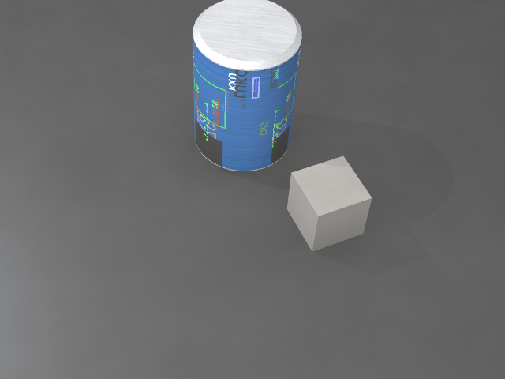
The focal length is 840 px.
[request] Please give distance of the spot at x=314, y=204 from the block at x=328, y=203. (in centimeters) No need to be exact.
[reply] 1 cm
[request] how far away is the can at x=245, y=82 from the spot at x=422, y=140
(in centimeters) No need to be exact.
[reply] 18 cm
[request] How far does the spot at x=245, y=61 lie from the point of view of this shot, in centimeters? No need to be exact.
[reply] 55 cm
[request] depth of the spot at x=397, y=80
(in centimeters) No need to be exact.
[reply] 70 cm
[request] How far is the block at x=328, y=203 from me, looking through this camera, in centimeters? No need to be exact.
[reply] 56 cm
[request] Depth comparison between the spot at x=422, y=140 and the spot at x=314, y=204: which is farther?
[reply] the spot at x=422, y=140
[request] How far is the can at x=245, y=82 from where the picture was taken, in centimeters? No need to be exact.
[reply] 56 cm
